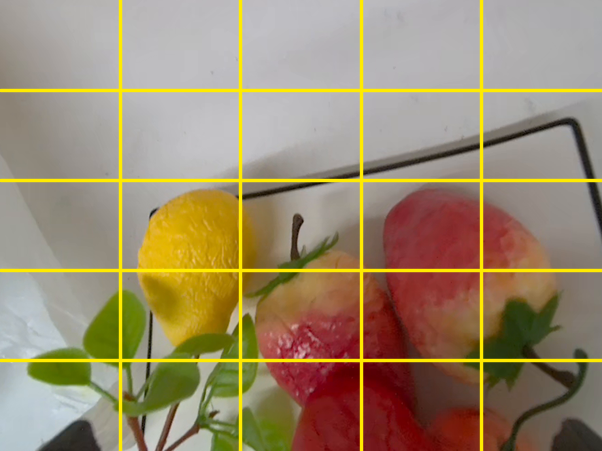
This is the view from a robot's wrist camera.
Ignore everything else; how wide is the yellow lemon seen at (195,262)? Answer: about 5.1 cm
